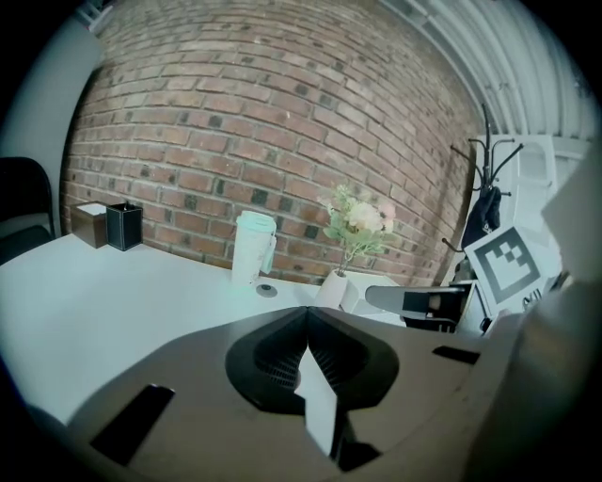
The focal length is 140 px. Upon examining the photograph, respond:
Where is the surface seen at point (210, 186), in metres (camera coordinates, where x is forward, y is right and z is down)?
(0.329, -0.248, -0.142)

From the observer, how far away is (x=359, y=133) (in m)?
0.372

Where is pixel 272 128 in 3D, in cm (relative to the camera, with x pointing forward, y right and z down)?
(32.0, -8.2, -29.9)

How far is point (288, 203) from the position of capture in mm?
394

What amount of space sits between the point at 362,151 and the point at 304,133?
0.638 ft

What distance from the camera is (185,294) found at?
245 mm

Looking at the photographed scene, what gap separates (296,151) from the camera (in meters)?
0.354

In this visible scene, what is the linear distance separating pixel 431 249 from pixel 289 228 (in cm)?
78.1

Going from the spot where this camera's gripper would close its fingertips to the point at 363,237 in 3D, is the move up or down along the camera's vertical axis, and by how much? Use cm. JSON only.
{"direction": "up", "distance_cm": 5.7}

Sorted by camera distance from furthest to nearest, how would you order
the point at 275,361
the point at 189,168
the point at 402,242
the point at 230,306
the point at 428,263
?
1. the point at 428,263
2. the point at 402,242
3. the point at 189,168
4. the point at 230,306
5. the point at 275,361

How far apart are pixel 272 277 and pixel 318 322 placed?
0.380 metres

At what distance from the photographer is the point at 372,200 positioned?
452mm

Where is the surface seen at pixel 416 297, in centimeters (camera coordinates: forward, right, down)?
(11.0, 10.9, 5.6)

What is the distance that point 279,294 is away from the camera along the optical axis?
14.41 inches

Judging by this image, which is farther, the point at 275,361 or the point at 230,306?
the point at 230,306

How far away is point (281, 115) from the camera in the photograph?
1.026 feet

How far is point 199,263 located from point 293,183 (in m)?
0.356

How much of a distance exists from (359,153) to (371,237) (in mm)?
303

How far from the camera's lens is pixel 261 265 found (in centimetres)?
35.5

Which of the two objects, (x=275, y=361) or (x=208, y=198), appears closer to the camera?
(x=275, y=361)

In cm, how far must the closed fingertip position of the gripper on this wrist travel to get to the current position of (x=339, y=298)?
21.3

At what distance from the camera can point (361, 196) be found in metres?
0.438

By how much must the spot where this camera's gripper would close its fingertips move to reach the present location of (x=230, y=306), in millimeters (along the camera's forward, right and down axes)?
(160, -162, 90)

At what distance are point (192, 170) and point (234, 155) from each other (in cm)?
12.4

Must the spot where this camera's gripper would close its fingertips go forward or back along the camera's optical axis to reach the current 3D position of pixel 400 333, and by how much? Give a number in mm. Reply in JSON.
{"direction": "back", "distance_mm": 52}

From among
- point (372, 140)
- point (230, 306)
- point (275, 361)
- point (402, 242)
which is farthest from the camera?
point (402, 242)

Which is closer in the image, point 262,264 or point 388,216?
point 388,216
